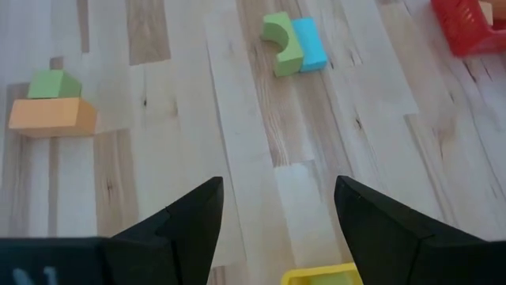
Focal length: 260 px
fingertips to the green arch block, full move in tool frame pls
In centimeters, please. Round it.
=> 2cm right / 6cm up / 22cm forward
How much lateral travel brings the tool tip in line with the light blue bar @ (307, 43) (centimeters)? Round it.
=> 5cm right
Tell me the along-axis distance from the gripper's tips to the orange bar @ (51, 117). In centimeters, please. Round it.
=> 14cm
Please report the left/right offset of the orange bar @ (51, 117) from the gripper. In centimeters, please. Round it.
=> 20cm left
Along the gripper's pointing direction, how far is the fingertip plane from the light blue bar @ (307, 43) (centimeters)? Round it.
=> 21cm
